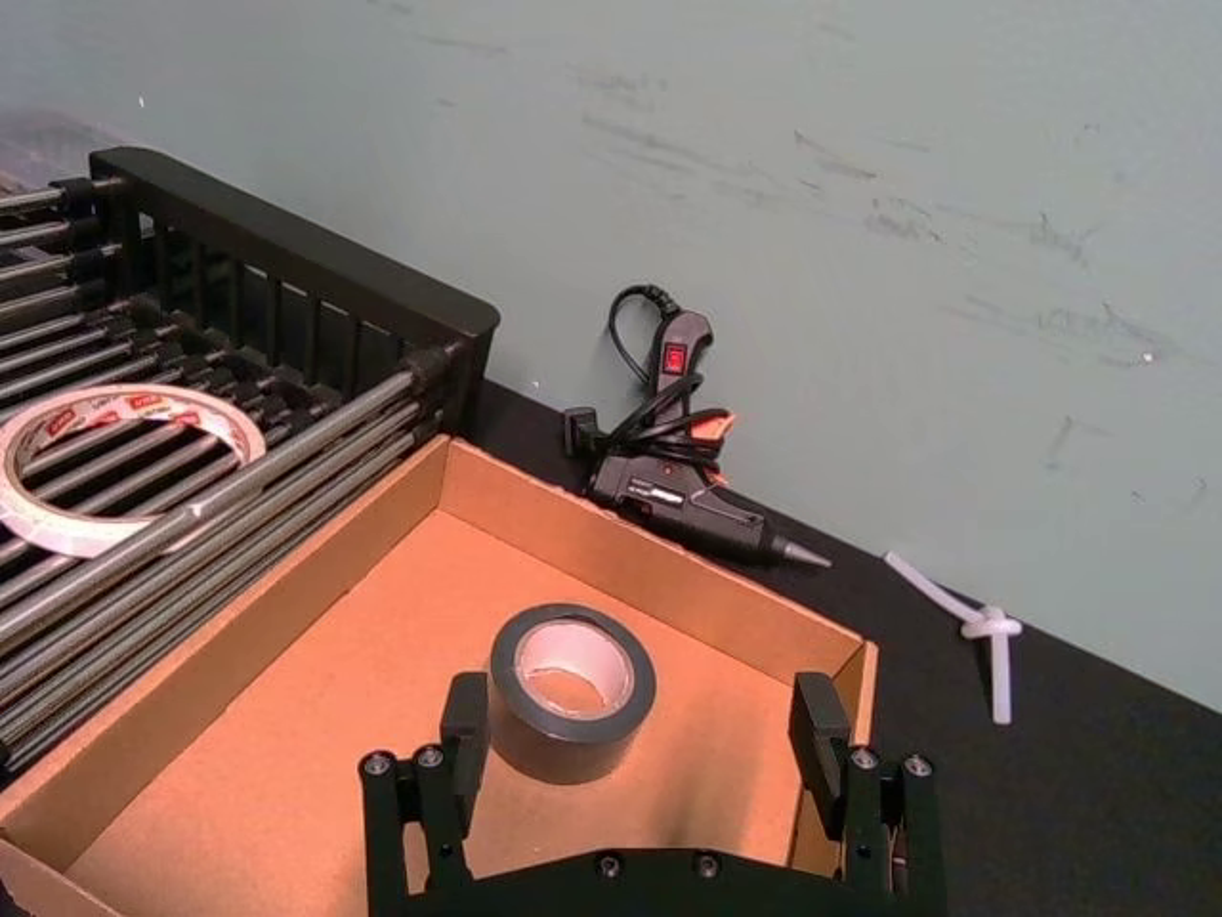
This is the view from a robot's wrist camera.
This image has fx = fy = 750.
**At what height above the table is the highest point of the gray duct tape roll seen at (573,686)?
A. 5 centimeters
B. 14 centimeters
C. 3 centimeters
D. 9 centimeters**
C

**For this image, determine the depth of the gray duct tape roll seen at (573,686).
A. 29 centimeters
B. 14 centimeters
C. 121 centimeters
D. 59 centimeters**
A

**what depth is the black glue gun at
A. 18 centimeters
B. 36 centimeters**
B

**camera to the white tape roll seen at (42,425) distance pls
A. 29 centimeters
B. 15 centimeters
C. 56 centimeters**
A

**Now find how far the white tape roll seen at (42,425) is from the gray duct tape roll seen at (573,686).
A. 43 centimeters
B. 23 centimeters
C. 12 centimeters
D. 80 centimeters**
B

